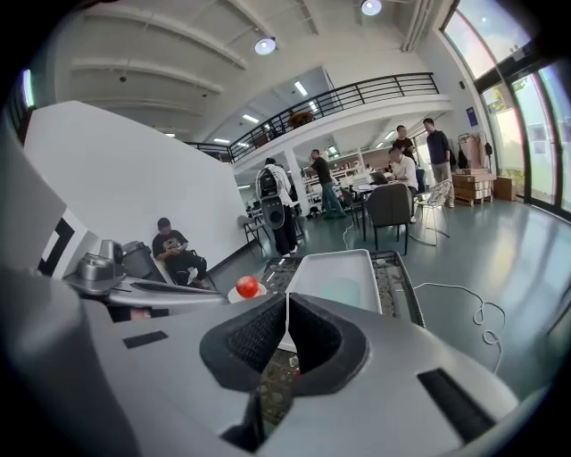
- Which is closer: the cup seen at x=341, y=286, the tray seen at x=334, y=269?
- The cup.
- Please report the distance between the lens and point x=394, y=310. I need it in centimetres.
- 24.4 centimetres.
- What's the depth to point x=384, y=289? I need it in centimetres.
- 31.7 centimetres.
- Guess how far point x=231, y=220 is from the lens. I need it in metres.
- 2.786 metres.
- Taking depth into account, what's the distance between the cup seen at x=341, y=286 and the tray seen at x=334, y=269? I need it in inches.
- 3.7 inches.
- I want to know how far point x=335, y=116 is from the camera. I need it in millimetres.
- 3007 millimetres.
